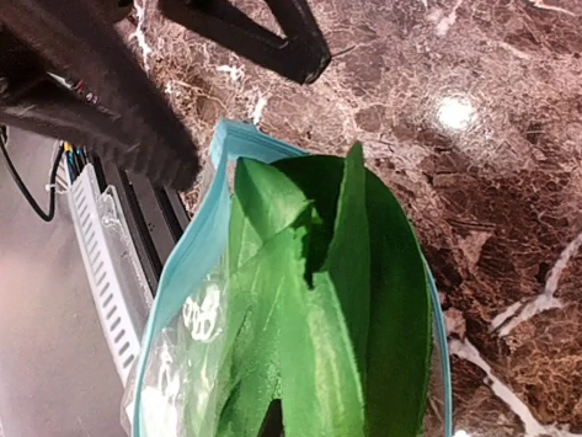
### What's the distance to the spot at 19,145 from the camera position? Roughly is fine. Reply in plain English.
The spot at 19,145 is at a depth of 0.53 m.

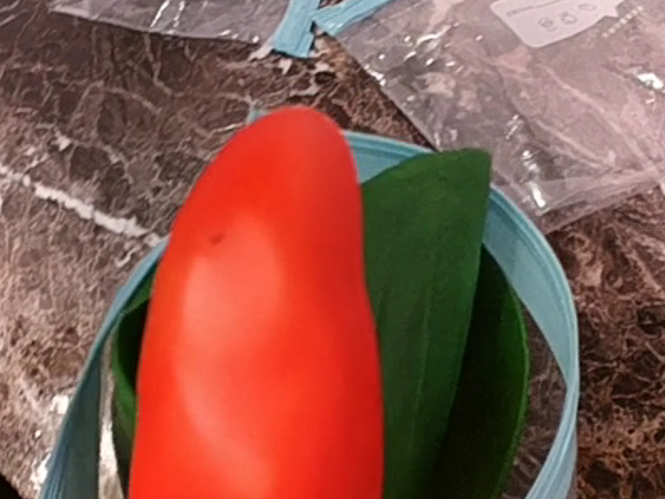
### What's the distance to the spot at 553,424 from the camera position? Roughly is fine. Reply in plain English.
The spot at 553,424 is at a depth of 0.18 m.

